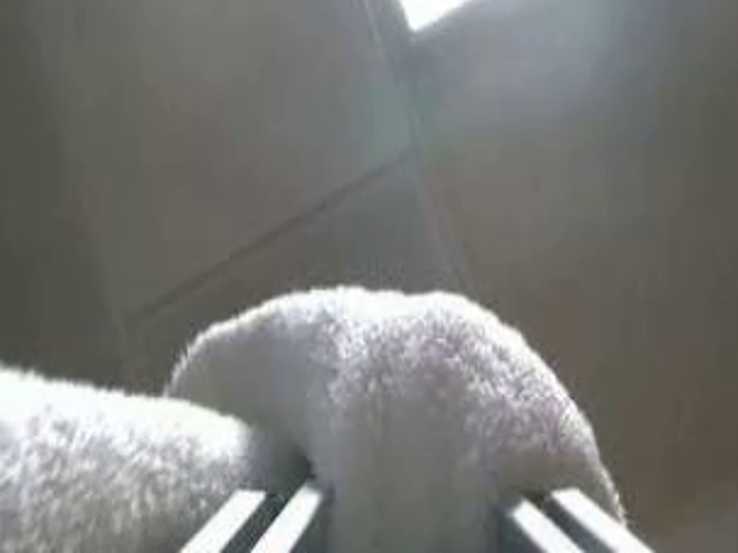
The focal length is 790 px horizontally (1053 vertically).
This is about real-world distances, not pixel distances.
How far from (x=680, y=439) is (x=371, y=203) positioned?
32.3cm

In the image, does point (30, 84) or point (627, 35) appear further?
point (30, 84)

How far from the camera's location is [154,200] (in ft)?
2.654

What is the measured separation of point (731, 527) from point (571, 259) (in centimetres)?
22.1

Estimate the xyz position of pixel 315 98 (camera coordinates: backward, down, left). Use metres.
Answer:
(-0.771, -0.132, 0.053)

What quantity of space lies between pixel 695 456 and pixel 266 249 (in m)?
0.420

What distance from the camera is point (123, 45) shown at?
811 millimetres

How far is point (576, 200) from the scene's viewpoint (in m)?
0.728

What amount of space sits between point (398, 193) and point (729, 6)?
1.048ft

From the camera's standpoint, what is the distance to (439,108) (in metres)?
0.750

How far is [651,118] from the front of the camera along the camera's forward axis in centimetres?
71.1

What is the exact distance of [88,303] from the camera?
32.51 inches

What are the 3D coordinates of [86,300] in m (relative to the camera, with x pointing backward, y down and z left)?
(-0.826, 0.017, 0.295)

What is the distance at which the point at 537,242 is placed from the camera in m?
0.737

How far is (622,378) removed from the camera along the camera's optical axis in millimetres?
728

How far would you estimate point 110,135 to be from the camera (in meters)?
0.816

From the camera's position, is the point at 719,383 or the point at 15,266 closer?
the point at 719,383

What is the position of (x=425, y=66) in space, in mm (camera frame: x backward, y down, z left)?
(-750, -151, -53)

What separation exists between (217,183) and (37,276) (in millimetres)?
212

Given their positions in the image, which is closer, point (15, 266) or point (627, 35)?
point (627, 35)

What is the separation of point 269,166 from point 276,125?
0.103 feet
